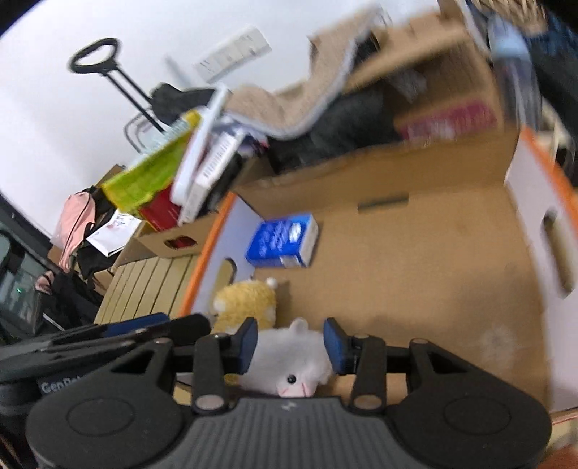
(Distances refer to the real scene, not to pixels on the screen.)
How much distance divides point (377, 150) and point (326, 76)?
171 millimetres

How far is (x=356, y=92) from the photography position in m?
0.27

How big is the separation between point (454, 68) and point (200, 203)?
15.39 inches

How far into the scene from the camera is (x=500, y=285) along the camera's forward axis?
0.16 m

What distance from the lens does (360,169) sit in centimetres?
24.1

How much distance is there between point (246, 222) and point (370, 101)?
7.75 inches

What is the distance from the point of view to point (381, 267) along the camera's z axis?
0.759 ft

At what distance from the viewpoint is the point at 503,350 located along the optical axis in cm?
13.9

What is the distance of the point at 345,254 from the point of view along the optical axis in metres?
0.26

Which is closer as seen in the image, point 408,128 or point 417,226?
point 417,226

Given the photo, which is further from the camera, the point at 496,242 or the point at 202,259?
the point at 202,259

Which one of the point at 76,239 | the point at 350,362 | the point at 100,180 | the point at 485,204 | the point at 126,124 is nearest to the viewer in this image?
the point at 350,362

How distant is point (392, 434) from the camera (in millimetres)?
45

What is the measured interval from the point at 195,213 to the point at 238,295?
6.37 inches

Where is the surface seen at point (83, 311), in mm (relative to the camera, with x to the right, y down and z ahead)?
(-778, 191, 780)

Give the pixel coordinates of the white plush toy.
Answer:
(290, 364)

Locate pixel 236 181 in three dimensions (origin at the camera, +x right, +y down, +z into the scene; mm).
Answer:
(-68, -101, 327)

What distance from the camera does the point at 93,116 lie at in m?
0.83
